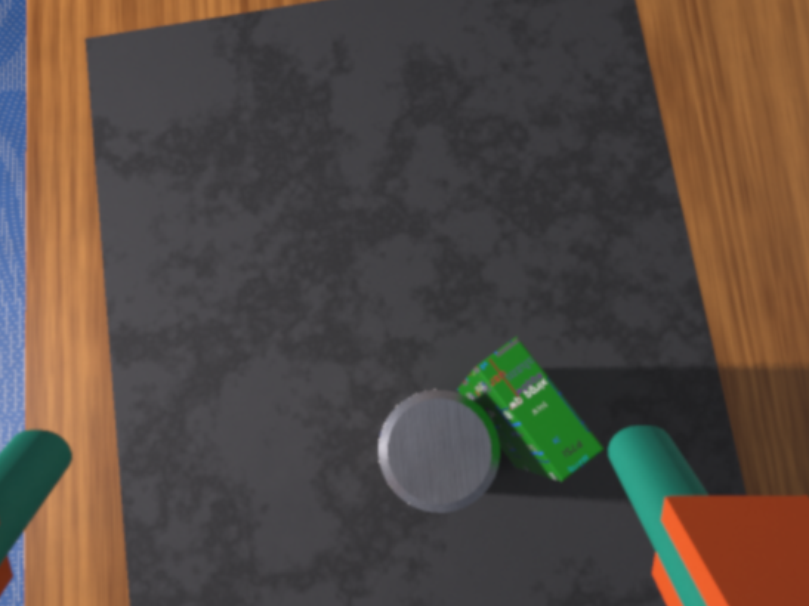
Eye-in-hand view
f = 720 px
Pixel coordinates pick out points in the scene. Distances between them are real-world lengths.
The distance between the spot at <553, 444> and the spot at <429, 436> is 5.3 cm.
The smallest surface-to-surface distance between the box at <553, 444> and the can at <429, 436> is 0.6 cm.
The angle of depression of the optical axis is 79 deg.
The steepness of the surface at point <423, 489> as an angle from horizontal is 0 deg.
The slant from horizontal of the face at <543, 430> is 0 deg.
